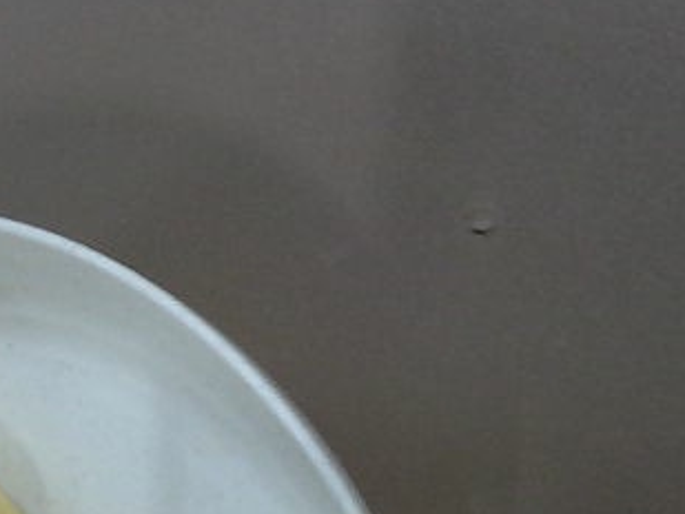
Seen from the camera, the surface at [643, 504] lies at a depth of 8 in.
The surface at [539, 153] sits 8 in from the camera.
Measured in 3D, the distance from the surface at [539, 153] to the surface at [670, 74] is 1 in.
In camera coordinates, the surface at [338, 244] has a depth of 9 in.
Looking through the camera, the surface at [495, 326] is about 8 in away.
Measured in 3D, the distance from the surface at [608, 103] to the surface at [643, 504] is 3 in.
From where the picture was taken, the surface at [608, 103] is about 8 in away.
